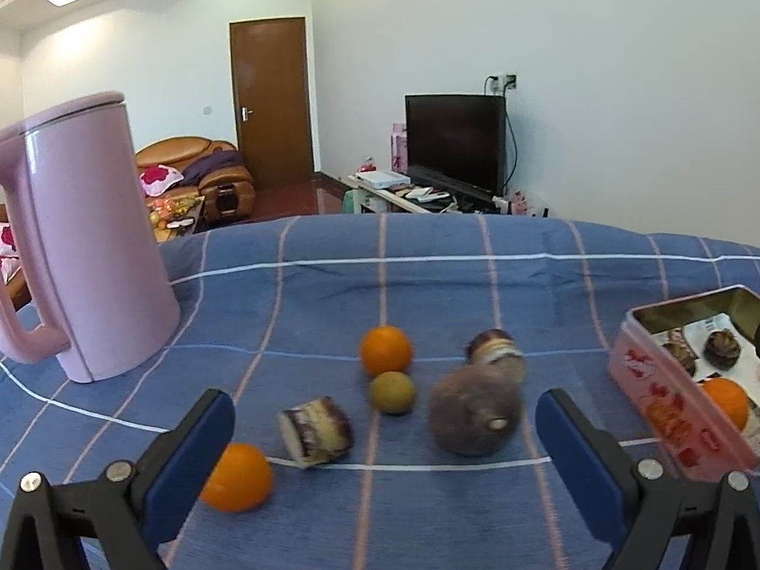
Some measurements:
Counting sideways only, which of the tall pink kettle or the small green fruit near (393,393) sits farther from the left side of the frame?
the small green fruit

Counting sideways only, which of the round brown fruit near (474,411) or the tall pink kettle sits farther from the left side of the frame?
the round brown fruit

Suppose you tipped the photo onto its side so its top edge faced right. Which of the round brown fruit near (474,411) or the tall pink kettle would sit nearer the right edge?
the tall pink kettle

